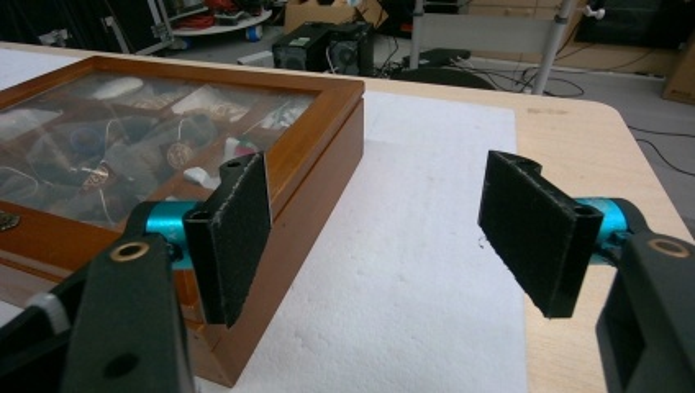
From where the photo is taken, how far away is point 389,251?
215 millimetres

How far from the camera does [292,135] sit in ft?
0.67

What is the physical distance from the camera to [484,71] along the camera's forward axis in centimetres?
212.9

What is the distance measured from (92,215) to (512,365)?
0.686 feet

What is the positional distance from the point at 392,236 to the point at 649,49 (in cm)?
252.8

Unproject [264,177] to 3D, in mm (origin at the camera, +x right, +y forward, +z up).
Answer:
(-26, 111, 6)

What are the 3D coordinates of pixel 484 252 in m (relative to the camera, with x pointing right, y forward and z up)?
(0.082, 0.214, -0.034)

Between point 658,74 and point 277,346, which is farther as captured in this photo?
point 658,74

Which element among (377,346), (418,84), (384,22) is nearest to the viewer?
(377,346)

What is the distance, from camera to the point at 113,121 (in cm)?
23.8

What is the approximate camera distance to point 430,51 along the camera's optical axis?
2.29m

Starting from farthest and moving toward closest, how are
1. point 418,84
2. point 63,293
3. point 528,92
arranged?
point 528,92, point 418,84, point 63,293

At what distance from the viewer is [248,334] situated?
0.525 ft

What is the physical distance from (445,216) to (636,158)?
215 millimetres

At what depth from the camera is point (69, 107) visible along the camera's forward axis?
0.845 ft

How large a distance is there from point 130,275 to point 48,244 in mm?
116

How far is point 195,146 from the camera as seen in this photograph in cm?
21.1

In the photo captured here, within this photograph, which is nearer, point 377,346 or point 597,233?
point 597,233

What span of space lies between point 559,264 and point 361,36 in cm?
176.0

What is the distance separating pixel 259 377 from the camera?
0.16 metres

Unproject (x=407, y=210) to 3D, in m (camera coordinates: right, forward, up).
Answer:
(0.041, 0.243, -0.010)

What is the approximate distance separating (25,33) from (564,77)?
2.69 metres
